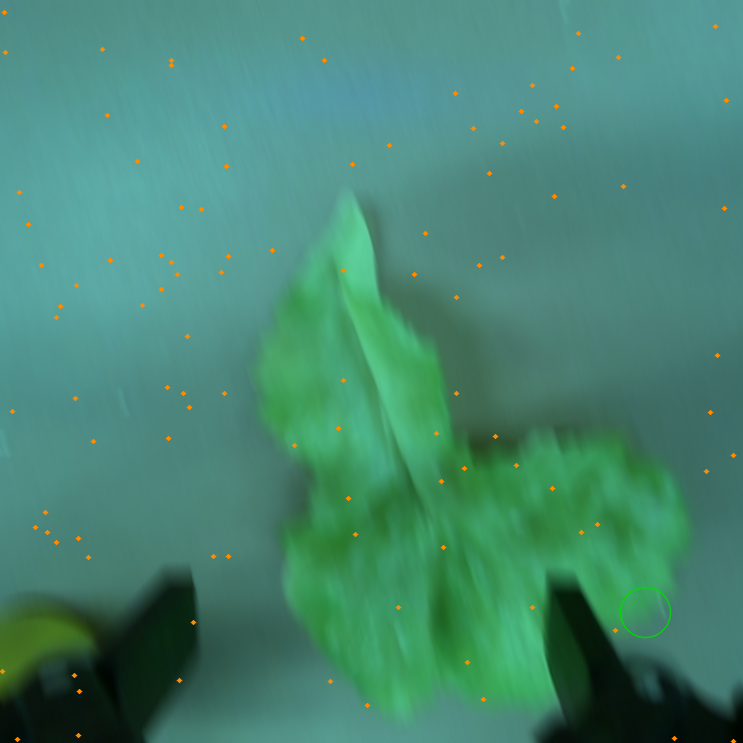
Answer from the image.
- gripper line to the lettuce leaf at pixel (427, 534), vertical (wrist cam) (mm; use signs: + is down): -9
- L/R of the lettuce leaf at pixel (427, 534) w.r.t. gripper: right
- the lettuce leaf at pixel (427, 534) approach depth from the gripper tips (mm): 19
